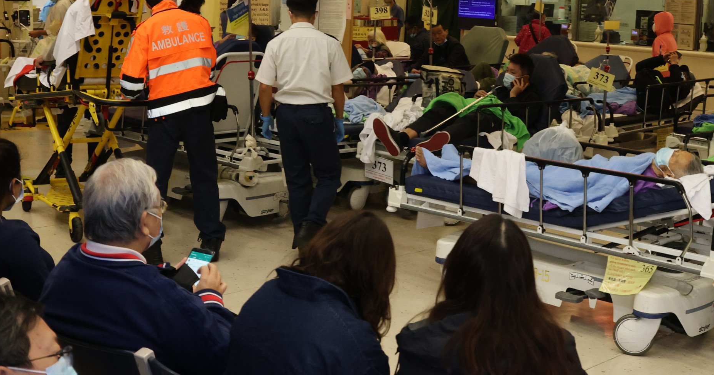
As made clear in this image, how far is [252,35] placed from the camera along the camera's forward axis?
913 centimetres

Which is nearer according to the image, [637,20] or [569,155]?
[569,155]

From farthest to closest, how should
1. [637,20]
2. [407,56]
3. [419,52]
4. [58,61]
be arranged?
[637,20] > [419,52] > [407,56] > [58,61]

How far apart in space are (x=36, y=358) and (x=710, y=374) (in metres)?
3.81

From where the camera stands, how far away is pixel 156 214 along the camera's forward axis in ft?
9.78

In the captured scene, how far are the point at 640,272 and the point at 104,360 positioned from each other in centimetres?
318

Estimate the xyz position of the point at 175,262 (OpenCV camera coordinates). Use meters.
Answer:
(-1.12, 0.46, 6.78)

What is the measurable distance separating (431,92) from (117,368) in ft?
23.2

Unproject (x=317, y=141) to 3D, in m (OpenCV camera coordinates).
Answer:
(-0.24, -0.29, 6.65)

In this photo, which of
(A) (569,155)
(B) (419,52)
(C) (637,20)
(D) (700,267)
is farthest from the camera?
(C) (637,20)

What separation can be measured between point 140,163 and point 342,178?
198 inches

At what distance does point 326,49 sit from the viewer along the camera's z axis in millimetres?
6543

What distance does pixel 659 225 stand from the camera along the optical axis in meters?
5.70

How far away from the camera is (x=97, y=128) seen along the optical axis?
8556mm

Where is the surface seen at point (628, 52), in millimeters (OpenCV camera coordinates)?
(4088, -2037, 15729)

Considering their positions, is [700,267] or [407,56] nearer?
[700,267]

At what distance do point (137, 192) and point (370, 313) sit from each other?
0.75 m

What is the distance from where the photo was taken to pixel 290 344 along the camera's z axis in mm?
2500

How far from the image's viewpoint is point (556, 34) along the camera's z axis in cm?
1321

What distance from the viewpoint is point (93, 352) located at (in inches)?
109

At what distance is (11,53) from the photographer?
14828mm

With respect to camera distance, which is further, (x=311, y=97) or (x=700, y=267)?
(x=311, y=97)

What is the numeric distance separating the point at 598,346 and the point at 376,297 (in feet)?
10.0
